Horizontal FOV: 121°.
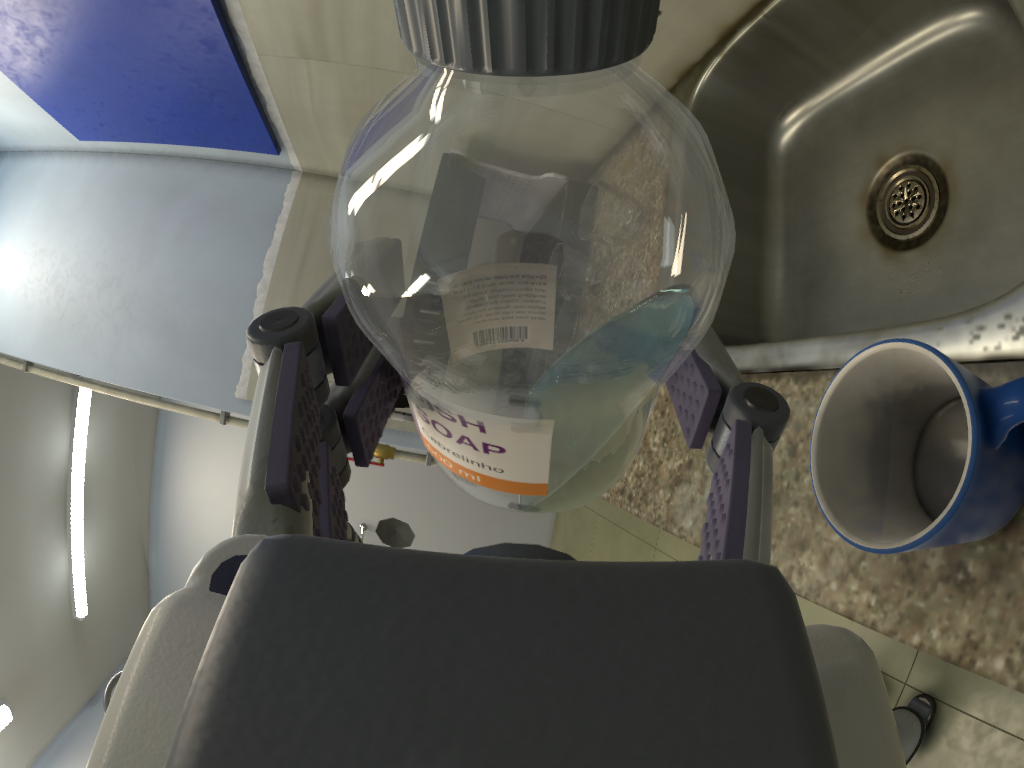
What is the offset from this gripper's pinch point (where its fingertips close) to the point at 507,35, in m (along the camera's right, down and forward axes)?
(-0.005, -0.021, -0.093)

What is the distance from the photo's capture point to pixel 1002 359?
14.9 cm

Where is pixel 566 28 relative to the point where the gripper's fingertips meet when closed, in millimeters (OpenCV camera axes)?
(1, -21, -94)

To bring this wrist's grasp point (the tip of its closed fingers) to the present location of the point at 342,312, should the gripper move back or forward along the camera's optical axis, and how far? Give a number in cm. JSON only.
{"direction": "back", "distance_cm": 3.6}

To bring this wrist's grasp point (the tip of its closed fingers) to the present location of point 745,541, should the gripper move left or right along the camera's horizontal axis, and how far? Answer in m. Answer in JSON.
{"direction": "right", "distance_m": 0.032}

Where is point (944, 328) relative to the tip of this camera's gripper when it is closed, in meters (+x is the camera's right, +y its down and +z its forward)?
(0.228, -0.017, 0.054)

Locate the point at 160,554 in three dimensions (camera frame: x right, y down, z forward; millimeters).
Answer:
(-2258, 1095, 2409)

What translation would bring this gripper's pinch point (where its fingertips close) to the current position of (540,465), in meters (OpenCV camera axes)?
(0.003, 0.036, 0.003)

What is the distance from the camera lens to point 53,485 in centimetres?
140.4

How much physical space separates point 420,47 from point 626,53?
0.075ft

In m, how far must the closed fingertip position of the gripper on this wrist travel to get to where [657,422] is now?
0.39

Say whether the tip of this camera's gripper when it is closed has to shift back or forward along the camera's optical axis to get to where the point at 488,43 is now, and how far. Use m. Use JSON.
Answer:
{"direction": "back", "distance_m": 0.092}

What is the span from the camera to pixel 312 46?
1.832 feet

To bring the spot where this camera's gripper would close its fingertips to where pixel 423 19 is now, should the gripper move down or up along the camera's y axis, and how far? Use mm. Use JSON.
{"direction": "up", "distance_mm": 24}

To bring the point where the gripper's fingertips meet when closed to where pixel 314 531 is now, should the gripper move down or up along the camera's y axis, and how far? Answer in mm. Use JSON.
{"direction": "down", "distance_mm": 36}

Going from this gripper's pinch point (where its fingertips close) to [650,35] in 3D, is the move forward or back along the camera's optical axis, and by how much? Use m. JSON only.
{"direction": "back", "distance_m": 0.087}

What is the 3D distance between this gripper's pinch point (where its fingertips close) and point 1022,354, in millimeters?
236

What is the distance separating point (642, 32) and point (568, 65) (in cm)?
1.1

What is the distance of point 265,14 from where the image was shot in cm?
47.7

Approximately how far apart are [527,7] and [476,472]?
13.3cm
